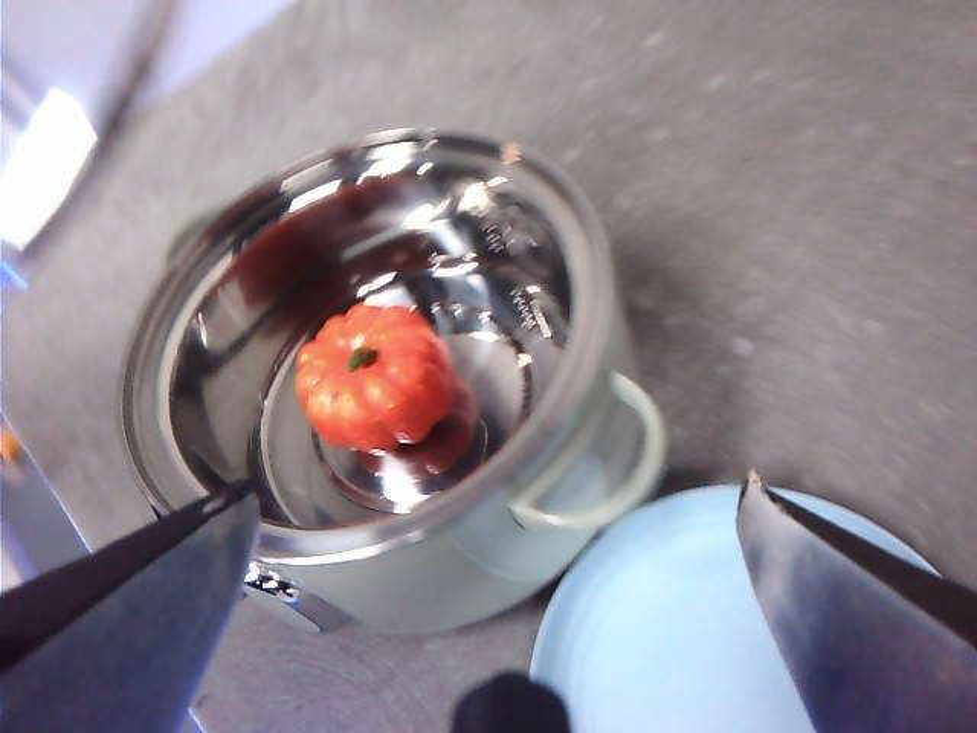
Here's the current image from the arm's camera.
Operator: Relative to the gripper, is the orange-red pumpkin on the right or the left in this photo?
Robot: Left
Operator: Which 3D move takes the steamer at pixel 458,573 to the blue plate at pixel 672,626, stated as camera left/right, up/down and forward/back distances?
Robot: Right 101 millimetres; down 42 millimetres; forward 52 millimetres
Operator: Quick one: in the image, is the steamer down or up from the orange-red pumpkin?
Robot: Down
Operator: Would going 300 millimetres forward take the gripper's fingertips beyond the orange-red pumpkin? (Y/N)
Robot: Y
